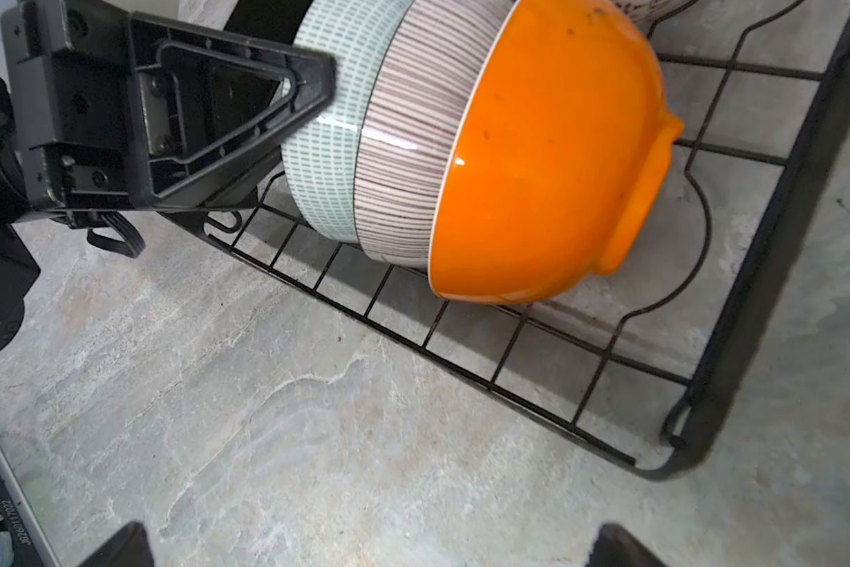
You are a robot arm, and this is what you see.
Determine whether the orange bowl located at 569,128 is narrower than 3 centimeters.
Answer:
No
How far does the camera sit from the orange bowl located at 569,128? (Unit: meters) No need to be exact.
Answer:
0.14 meters from the camera.
